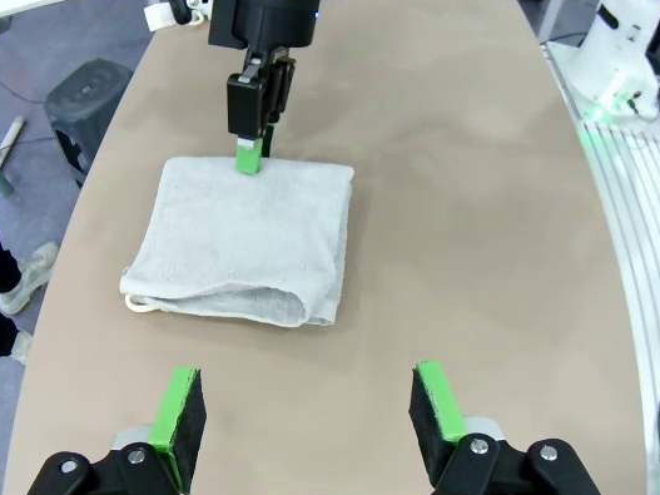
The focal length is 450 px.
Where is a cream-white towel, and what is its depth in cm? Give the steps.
Pixel: (244, 237)
Opposite edges: (148, 229), (344, 249)
Span in pixels = √((344 − 148)² + (249 − 229)²) = 197 px
True span ≈ 19.5 cm
Distance from the camera = focal length × true span ÷ span in pixels = 450 × 19.5 ÷ 197 = 44.5 cm
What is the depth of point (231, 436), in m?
0.344
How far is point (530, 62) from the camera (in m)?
0.564
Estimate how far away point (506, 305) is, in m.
0.391
